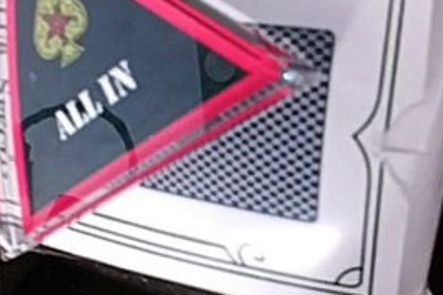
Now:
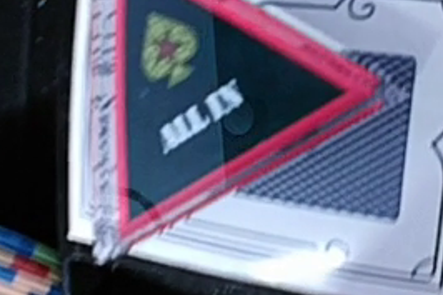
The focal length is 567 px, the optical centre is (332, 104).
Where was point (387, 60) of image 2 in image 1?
[300, 35]
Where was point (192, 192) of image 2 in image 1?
[91, 185]
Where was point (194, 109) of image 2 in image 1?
[86, 93]
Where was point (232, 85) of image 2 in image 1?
[123, 66]
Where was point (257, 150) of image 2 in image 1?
[155, 140]
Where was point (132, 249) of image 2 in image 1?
[42, 242]
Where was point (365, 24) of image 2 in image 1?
out of view
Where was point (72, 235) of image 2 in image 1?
out of view
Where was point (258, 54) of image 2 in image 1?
[152, 30]
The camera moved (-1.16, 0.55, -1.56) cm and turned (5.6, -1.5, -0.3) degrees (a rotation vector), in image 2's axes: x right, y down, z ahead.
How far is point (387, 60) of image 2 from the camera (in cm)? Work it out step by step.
Match in image 1: (300, 35)
Lens distortion: small
With the camera's turn undone = (300, 35) rotated by (-5.6, 1.5, 0.3) degrees = (315, 91)
Disparity in x = 315 - 387 = -72 px
Pixels from centre = 315 - 332 = -17 px
Depth = (focal length * move right - pixels from centre * move ahead) / disparity = (567 * (-1.16) - (-17) * (-1.56)) / (-72) = (-657.72 - 26.52) / (-72) = -684.24 / (-72) = 9.5 cm
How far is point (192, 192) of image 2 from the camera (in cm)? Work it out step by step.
Match in image 1: (91, 185)
Lens distortion: too large to triangulate
Estimated depth: about 10.2 cm
